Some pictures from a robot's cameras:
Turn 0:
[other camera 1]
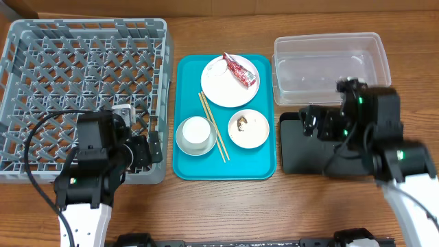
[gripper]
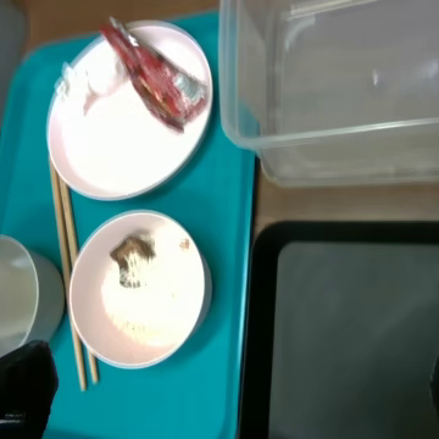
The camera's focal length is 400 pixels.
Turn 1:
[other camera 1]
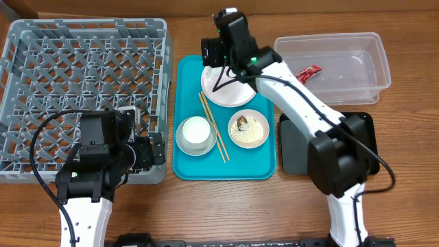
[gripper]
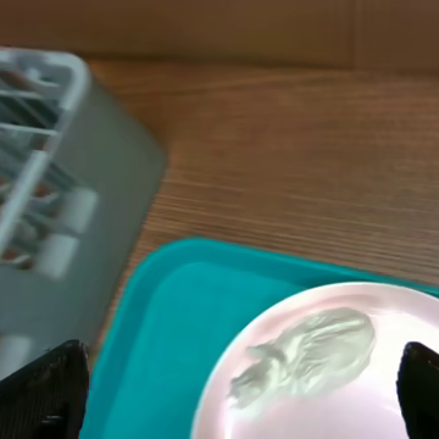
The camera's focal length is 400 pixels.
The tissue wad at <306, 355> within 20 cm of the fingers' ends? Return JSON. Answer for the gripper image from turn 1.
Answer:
{"estimate": true}
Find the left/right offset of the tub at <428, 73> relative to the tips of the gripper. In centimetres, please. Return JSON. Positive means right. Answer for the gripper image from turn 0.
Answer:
{"right_cm": 14.8}
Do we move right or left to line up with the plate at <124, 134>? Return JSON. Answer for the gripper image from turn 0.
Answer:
{"estimate": "left"}
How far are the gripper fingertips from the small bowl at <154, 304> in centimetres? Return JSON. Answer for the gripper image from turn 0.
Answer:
{"estimate_cm": 25.4}
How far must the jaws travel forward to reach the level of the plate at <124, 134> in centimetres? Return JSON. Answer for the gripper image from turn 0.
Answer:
{"estimate_cm": 32.4}
